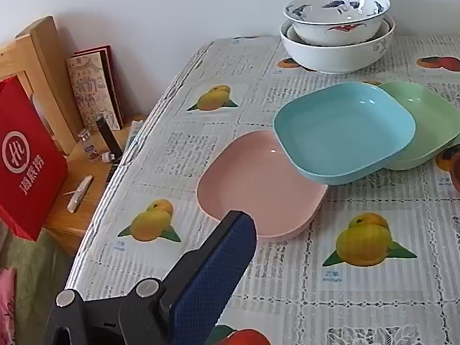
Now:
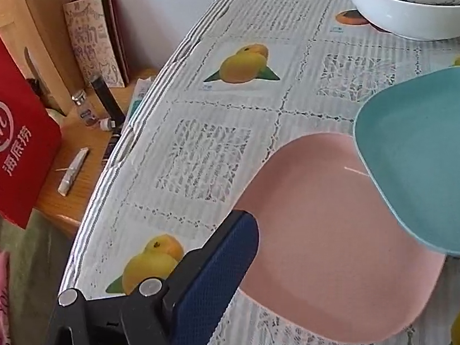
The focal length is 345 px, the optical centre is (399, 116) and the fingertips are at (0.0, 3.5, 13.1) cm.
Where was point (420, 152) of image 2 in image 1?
[316, 134]
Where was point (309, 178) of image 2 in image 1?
[248, 159]
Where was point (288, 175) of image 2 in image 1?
[236, 158]
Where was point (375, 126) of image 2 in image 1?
[288, 123]
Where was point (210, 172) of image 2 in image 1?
[191, 161]
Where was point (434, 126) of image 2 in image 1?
[326, 120]
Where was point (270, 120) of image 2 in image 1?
[230, 129]
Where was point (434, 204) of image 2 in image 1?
[321, 162]
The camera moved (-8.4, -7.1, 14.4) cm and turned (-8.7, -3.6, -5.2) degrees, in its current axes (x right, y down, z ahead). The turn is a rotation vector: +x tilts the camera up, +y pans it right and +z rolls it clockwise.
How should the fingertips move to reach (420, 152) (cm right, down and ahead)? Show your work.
Match in image 1: (316, 134)
Lens distortion: small
Without the rotation = (316, 134) rotated by (8.7, 3.6, 5.2) degrees = (339, 75)
Shift in x = 339 − 420 = -81 px
Pixels from centre = 339 − 399 = -60 px
Depth = (focal length × move right − pixels from centre × move ahead) ÷ shift = (345 × (-8.4) − (-60) × 14.4) ÷ (-81) = (-2898 − (-864)) ÷ (-81) = -2034 ÷ (-81) = 25.1 cm
Right of the camera = (x − centre x) × depth ÷ focal length = (420 − 399) × 25.1 ÷ 345 = 1.5 cm
Down from the camera = (y − centre y) × depth ÷ focal length = (152 − 116) × 25.1 ÷ 345 = 2.6 cm
Offset = (right, down, depth) − fingertips = (1.5, 2.6, 25.1) − (0.0, 3.5, 13.1) = (1.5, -0.9, 12.0) cm
Would closing now pinch that exact spot? no
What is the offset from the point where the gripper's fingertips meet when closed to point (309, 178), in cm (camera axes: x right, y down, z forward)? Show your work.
Match in image 1: (248, 159)
Lens distortion: large, but it mostly cancels out here
Without the rotation = (248, 159) rotated by (8.7, 3.6, 5.2) degrees = (273, 94)
Shift in y = 94 − 178 = -84 px
Pixels from centre = 94 − 116 = -22 px
Depth = (focal length × move down − pixels from centre × move ahead) ÷ shift = (345 × (-7.1) − (-22) × 14.4) ÷ (-84) = (-2449.5 − (-316.8)) ÷ (-84) = -2132.7 ÷ (-84) = 25.4 cm
Right of the camera ≈ -6.9 cm
Down from the camera ≈ 4.7 cm
Offset = (right, down, depth) − fingertips = (-6.9, 4.7, 25.4) − (0.0, 3.5, 13.1) = (-6.9, 1.2, 12.3) cm
Would closing now pinch that exact spot? no
